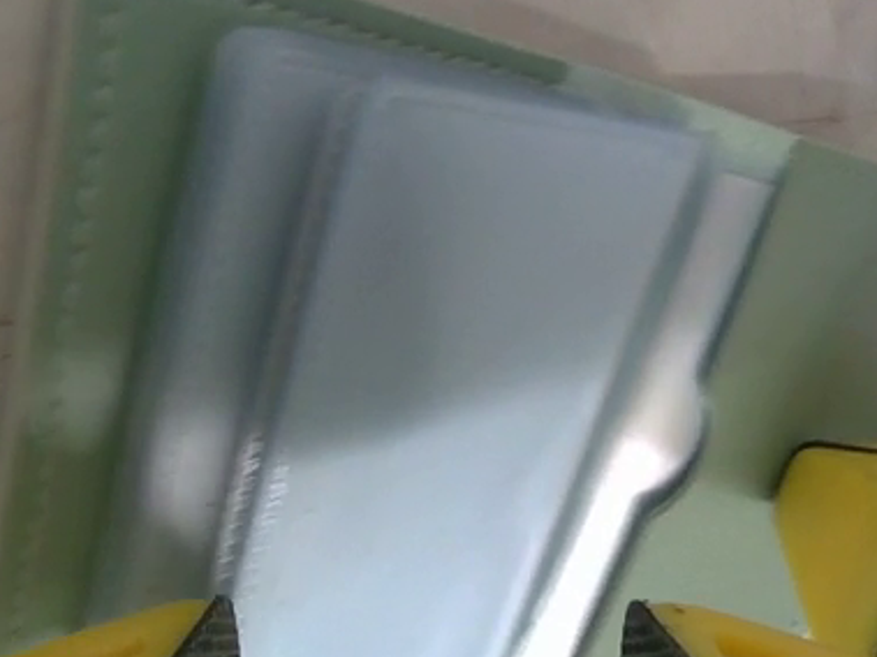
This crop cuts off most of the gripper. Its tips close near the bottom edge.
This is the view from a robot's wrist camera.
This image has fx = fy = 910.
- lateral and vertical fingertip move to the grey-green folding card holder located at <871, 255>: 7.2 centimetres to the right; 1.5 centimetres up.
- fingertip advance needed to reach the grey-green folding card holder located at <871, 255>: 6.8 centimetres.
